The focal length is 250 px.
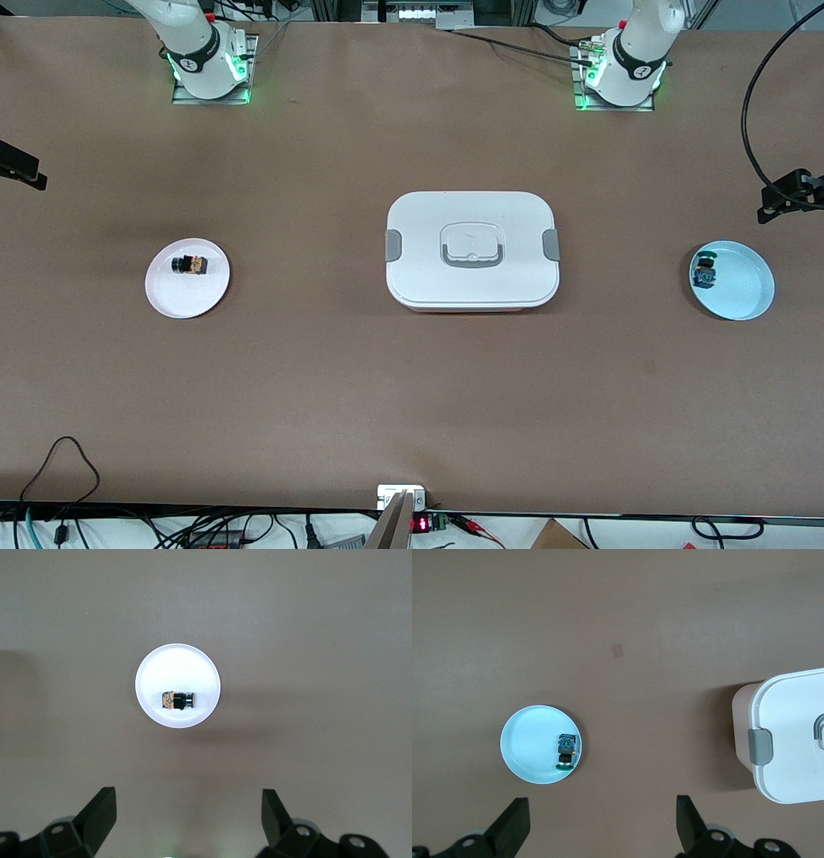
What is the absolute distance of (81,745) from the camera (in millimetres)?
599

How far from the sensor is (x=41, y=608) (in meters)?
0.535

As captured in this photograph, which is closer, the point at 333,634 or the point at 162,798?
the point at 333,634

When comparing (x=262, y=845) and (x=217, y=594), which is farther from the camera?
(x=262, y=845)

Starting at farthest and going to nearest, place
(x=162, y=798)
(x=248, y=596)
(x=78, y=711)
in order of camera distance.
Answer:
(x=162, y=798)
(x=78, y=711)
(x=248, y=596)

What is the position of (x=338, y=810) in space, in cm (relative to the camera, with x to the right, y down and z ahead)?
(32.4, 26.2, 60.9)

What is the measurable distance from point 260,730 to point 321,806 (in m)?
0.252

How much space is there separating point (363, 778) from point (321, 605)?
0.413 metres

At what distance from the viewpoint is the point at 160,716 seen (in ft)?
1.871

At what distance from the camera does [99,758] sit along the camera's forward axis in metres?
0.604

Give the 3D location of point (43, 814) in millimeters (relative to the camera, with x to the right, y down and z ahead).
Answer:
(-429, 287, 642)

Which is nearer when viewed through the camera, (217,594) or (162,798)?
(217,594)

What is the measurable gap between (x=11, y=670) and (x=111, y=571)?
32.3 centimetres

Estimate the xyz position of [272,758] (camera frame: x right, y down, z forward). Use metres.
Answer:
(0.152, 0.128, 0.588)

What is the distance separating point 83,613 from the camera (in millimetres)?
535

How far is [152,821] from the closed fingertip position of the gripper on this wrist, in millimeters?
543

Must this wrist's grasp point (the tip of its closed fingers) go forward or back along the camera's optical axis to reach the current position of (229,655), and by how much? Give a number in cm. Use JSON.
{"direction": "forward", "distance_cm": 37.9}

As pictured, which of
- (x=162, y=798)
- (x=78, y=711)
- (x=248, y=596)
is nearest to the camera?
(x=248, y=596)

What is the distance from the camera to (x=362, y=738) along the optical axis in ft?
1.869

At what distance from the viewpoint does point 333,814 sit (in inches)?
24.07

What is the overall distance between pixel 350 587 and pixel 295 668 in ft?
0.638

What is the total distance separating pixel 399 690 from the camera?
1.788 feet

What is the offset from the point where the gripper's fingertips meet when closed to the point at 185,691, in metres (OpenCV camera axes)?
(-0.040, -0.089, 0.398)

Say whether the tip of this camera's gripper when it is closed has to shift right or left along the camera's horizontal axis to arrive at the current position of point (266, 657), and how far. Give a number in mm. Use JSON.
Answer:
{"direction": "right", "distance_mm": 139}

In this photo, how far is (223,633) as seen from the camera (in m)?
0.534

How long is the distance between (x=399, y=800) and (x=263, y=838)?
1.113ft

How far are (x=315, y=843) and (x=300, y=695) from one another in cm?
49.1
